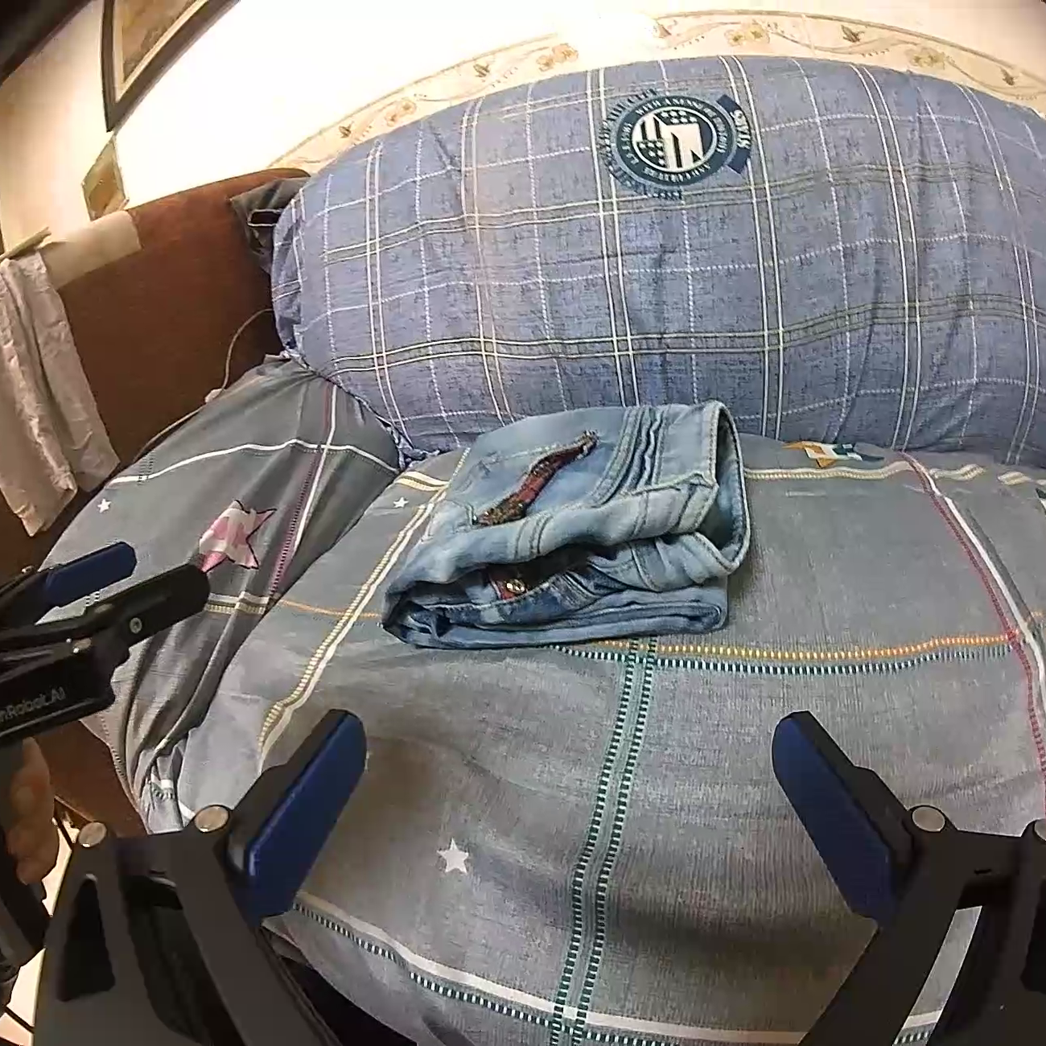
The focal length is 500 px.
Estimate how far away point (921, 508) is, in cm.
30.6
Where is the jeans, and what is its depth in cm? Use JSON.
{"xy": [598, 520], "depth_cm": 25.2}
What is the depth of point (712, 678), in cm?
24.7
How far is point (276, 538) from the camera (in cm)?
41.9
